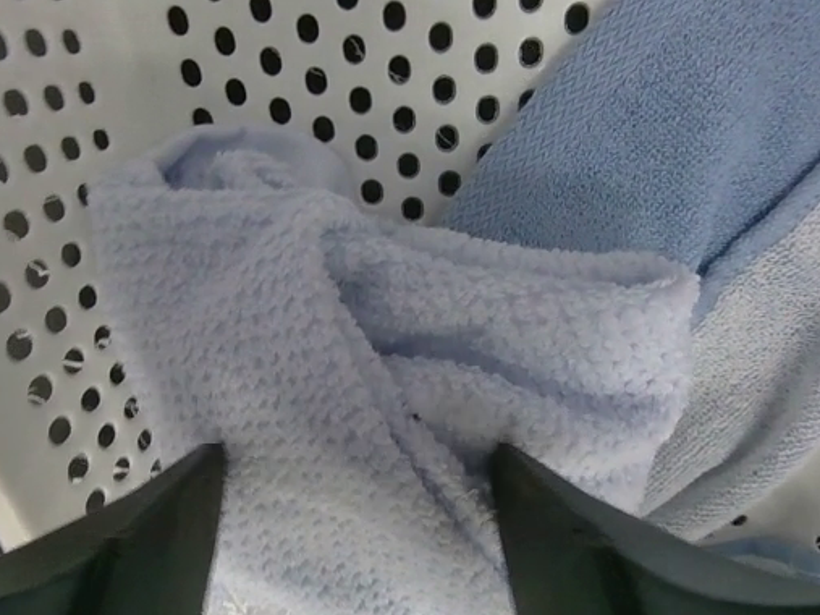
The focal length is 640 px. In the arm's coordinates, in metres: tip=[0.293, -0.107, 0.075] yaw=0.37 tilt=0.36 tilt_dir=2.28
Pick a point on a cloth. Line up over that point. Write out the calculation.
Cloth: at (701, 101)
Going straight down, the gripper lands at: (356, 461)
Error right in the image ~ 0.077 m
Error up in the image ~ 0.073 m
Image right, in the arm's axes = (cos(yaw), sin(yaw)) = (cos(0.37), sin(0.37)) = (0.932, 0.362)
Image up, in the arm's axes = (-sin(yaw), cos(yaw)) = (-0.362, 0.932)
Move = error right * image right + error up * image up = 0.077 * (0.932, 0.362) + 0.073 * (-0.362, 0.932) = (0.045, 0.096) m
New position = tip + move = (0.293, -0.107) + (0.045, 0.096) = (0.338, -0.011) m
Length of the move = sqrt(0.045**2 + 0.096**2) = 0.106 m
Lined up to begin with (within 0.02 m)? 0.106 >= 0.02, so no
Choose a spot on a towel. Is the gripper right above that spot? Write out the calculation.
Towel: at (359, 355)
Going straight down, the gripper lands at: (356, 461)
Error right in the image ~ 0.002 m
Error up in the image ~ 0.029 m
Image right, in the arm's axes = (cos(yaw), sin(yaw)) = (cos(0.37), sin(0.37)) = (0.932, 0.362)
Image up, in the arm's axes = (-sin(yaw), cos(yaw)) = (-0.362, 0.932)
Move = error right * image right + error up * image up = 0.002 * (0.932, 0.362) + 0.029 * (-0.362, 0.932) = (-0.009, 0.028) m
New position = tip + move = (0.293, -0.107) + (-0.009, 0.028) = (0.284, -0.079) m
Length of the move = sqrt((-0.009)**2 + 0.028**2) = 0.029 m
Lined up (within 0.02 m)? 0.029 >= 0.02, so no
